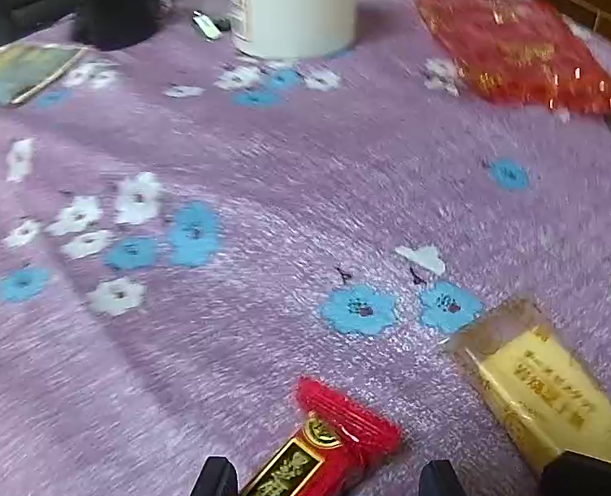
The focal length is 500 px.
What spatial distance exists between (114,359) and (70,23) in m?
0.40

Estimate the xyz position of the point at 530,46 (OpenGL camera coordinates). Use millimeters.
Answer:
(153, 150, -309)

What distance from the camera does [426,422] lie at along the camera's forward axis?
14.2 cm

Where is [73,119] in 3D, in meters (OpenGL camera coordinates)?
(-0.140, 0.084, -0.277)

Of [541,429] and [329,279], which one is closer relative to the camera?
[541,429]

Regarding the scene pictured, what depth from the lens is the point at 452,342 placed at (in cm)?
15.4

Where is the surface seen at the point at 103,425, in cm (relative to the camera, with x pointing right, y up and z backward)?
(-6.5, -5.3, -14.2)

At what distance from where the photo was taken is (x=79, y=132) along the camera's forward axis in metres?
0.26

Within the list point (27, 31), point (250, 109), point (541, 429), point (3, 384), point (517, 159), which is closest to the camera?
point (541, 429)

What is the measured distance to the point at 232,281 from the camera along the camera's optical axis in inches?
7.11

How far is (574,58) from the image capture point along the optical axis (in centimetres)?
29.6

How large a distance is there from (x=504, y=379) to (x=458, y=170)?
0.12 meters

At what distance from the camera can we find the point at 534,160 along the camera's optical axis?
240 millimetres

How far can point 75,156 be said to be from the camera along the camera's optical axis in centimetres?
22.2

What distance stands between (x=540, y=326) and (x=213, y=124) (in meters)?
0.19

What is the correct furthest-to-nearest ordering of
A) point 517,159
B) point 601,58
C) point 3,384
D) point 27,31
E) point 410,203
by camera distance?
point 27,31 → point 601,58 → point 517,159 → point 410,203 → point 3,384

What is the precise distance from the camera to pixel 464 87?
290mm

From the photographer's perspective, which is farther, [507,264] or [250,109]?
[250,109]

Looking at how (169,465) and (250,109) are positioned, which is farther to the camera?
(250,109)

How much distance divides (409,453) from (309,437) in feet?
0.11

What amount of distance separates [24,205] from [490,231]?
8.53 inches

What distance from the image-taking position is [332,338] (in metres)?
0.16

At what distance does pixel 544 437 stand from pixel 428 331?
5.2 centimetres
